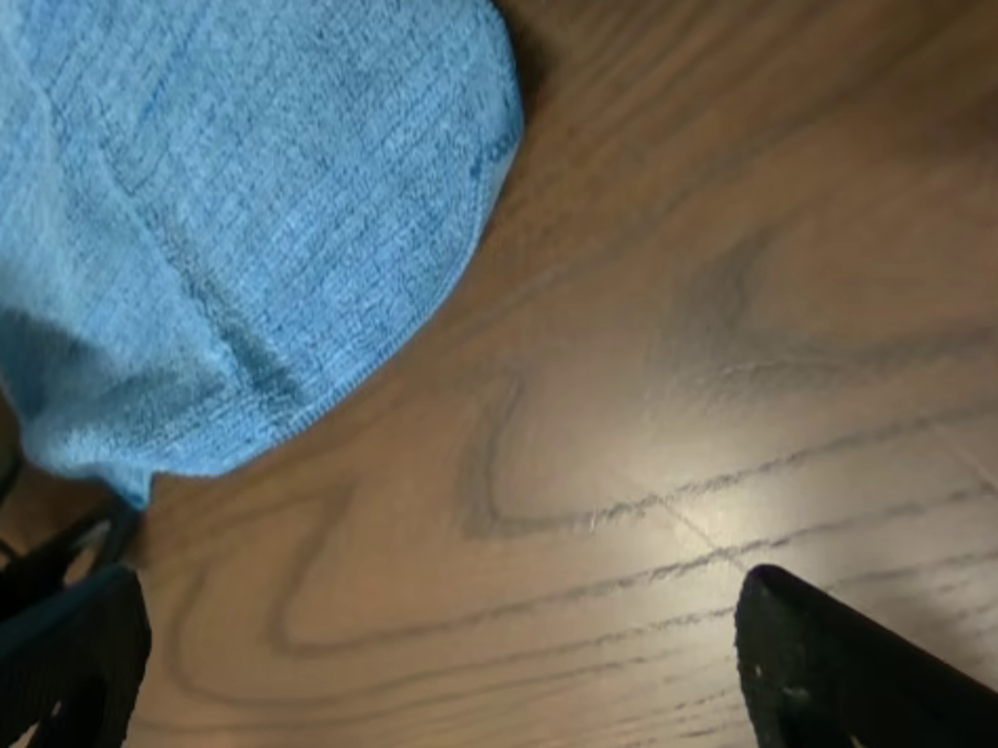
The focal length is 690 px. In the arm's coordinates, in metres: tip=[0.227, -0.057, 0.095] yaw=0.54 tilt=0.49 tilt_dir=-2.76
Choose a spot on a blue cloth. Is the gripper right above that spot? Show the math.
Blue cloth: at (192, 169)
Where the gripper would land: (621, 375)
Gap right in the image ≈ -0.148 m
Gap up in the image ≈ 0.048 m
Image right, in the arm's axes = (cos(yaw), sin(yaw)) = (cos(0.54), sin(0.54)) = (0.858, 0.514)
Image up, in the arm's axes = (-sin(yaw), cos(yaw)) = (-0.514, 0.858)
Move = gap right × image right + gap up × image up = -0.148 × (0.858, 0.514) + 0.048 × (-0.514, 0.858) = (-0.152, -0.035) m
Target = tip + move = (0.227, -0.057) + (-0.152, -0.035) = (0.075, -0.092) m
Length of the move = √((-0.152)² + (-0.035)²) = 0.156 m
Lined up (within 0.02 m)? 0.156 ≥ 0.02, so no
